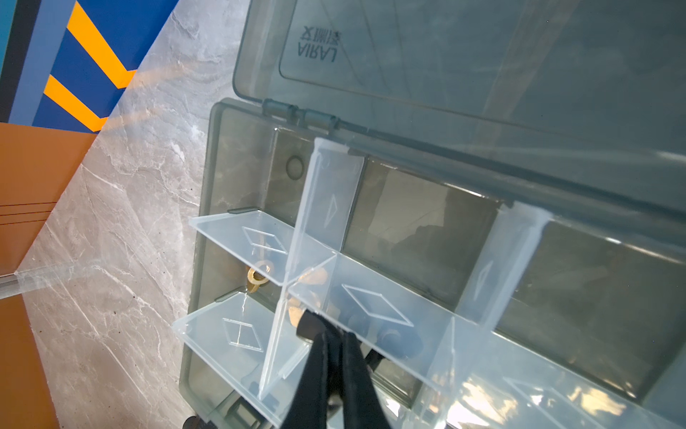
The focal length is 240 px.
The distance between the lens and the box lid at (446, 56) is 12 cm.
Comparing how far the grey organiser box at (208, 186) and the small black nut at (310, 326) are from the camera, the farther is the grey organiser box.
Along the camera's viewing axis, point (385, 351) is 9 cm out.
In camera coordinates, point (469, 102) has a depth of 12 cm.
